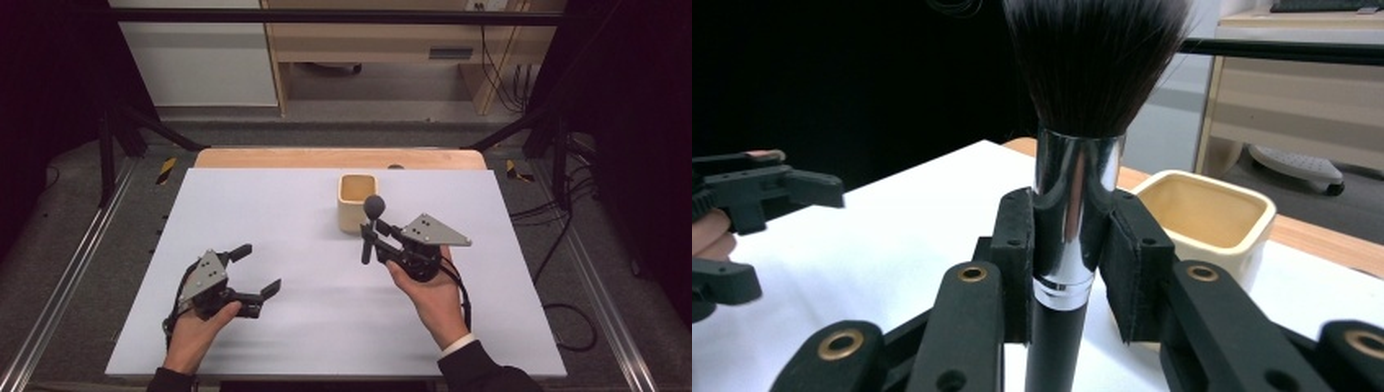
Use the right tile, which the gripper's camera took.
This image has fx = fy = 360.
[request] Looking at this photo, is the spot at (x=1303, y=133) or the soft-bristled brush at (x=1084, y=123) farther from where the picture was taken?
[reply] the spot at (x=1303, y=133)
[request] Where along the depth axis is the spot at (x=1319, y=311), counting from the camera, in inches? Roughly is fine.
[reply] ~11in
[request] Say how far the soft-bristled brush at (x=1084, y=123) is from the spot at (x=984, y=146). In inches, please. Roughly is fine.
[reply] ~23in
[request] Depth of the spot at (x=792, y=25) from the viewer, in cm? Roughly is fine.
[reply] ~108cm
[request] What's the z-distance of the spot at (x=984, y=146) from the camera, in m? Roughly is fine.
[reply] ~0.63m
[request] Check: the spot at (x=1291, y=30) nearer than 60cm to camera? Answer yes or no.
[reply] no
